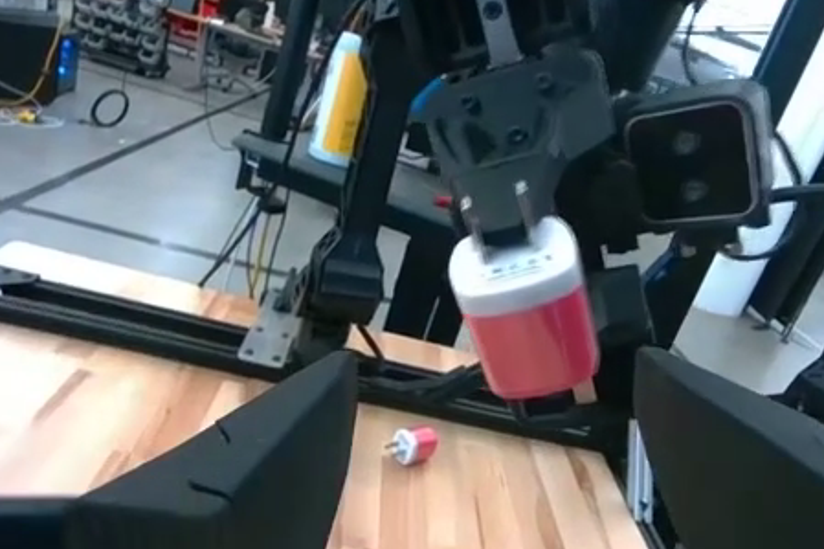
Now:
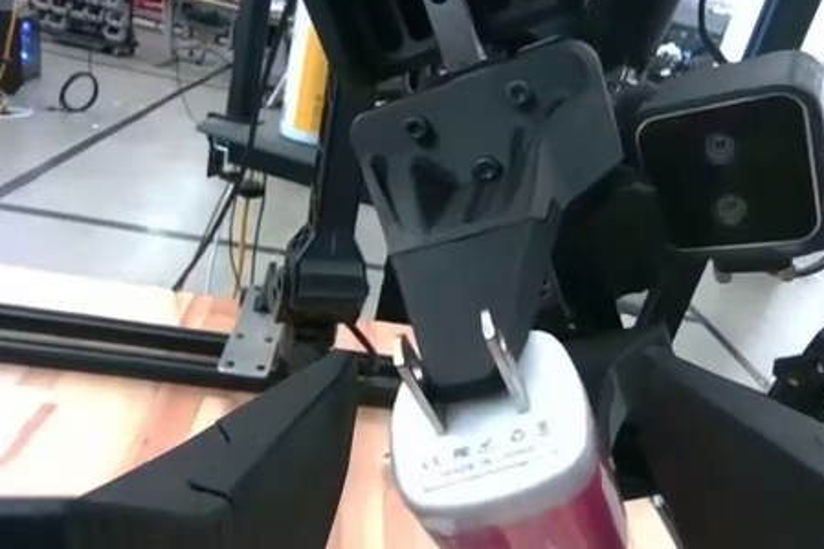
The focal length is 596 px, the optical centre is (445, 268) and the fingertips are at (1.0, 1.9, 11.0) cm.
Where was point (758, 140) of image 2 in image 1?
[713, 137]
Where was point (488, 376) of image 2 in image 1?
[517, 226]
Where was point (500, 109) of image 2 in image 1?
[529, 93]
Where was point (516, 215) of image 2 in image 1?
[538, 150]
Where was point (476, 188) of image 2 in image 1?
[508, 146]
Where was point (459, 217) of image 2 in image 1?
[497, 158]
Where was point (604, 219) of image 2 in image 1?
[599, 186]
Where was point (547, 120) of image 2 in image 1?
[562, 100]
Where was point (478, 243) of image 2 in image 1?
[511, 168]
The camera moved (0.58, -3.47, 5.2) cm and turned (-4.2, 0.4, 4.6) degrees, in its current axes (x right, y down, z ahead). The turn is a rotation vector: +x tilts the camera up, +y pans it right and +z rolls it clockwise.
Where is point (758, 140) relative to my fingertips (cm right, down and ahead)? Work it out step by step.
Match in image 1: (713, 137)
Lens distortion: small
With the camera's turn undone = (713, 137) rotated by (4.2, -0.4, -4.6) degrees = (700, 69)
Disparity in y = 69 − 140 = -71 px
Pixels from centre = 69 − 268 = -199 px
Depth = (focal length × move down − pixels from centre × move ahead) / disparity = (596 × (-3.47) − (-199) × 5.2) / (-71) = (-2068.12 − (-1034.8)) / (-71) = -1033.32 / (-71) = 14.6 cm
Right of the camera = (x − centre x) × depth / focal length = (758 − 445) × 14.6 / 596 = 7.7 cm
Down from the camera = (y − centre y) × depth / focal length = (140 − 268) × 14.6 / 596 = -3.1 cm
From the fingertips = (right, down, depth) − fingertips = (7.7, -3.1, 14.6) − (1.0, 1.9, 11.0) = (6.7, -5.0, 3.6) cm
Would closing now pinch that exact spot? no
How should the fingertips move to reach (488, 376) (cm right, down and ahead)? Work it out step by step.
Match in image 1: (517, 226)
Lens distortion: small
With the camera's turn undone = (517, 226) rotated by (4.2, -0.4, -4.6) degrees = (508, 176)
Disparity in y = 176 − 376 = -200 px
Pixels from centre = 176 − 268 = -92 px
Depth = (focal length × move down − pixels from centre × move ahead) / disparity = (596 × (-3.47) − (-92) × 5.2) / (-200) = (-2068.12 − (-478.4)) / (-200) = -1589.72 / (-200) = 7.9 cm
Right of the camera = (x − centre x) × depth / focal length = (488 − 445) × 7.9 / 596 = 0.6 cm
Down from the camera = (y − centre y) × depth / focal length = (376 − 268) × 7.9 / 596 = 1.4 cm
From the fingertips = (right, down, depth) − fingertips = (0.6, 1.4, 7.9) − (1.0, 1.9, 11.0) = (-0.4, -0.5, -3.1) cm
Would closing now pinch that exact spot? maybe
